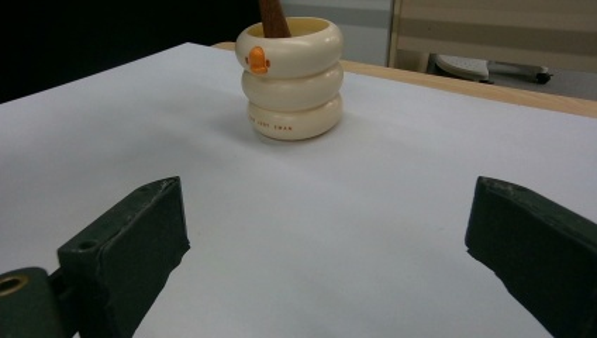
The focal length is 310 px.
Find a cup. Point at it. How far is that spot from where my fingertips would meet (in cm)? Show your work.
Where the fingertips would meet: pixel (322, 186), depth ~ 11.2 cm
Cup: pixel (293, 73), depth ~ 26.4 cm
Ahead = object depth - fingertip depth = 26.4 - 11.2 = 15.2 cm
Right of the fingertips ~ -1.3 cm
Down from the fingertips ~ -8.8 cm
Distance = sqrt(ahead**2 + right**2 + down**2) = sqrt(15.2**2 + (-1.3)**2 + (-8.8)**2) = 17.6 cm
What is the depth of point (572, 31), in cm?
104.4
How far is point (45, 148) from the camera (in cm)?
33.8
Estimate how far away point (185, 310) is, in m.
0.177
